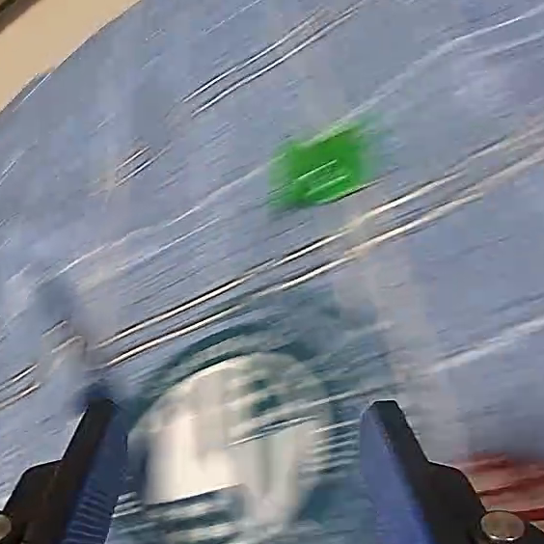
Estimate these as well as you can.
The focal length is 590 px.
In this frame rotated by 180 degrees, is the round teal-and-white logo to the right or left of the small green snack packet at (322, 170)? right
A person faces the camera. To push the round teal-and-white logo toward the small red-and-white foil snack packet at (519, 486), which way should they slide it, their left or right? left
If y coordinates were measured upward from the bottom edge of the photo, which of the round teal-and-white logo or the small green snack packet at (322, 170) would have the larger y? the small green snack packet
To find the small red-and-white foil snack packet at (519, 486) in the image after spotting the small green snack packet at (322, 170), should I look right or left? right
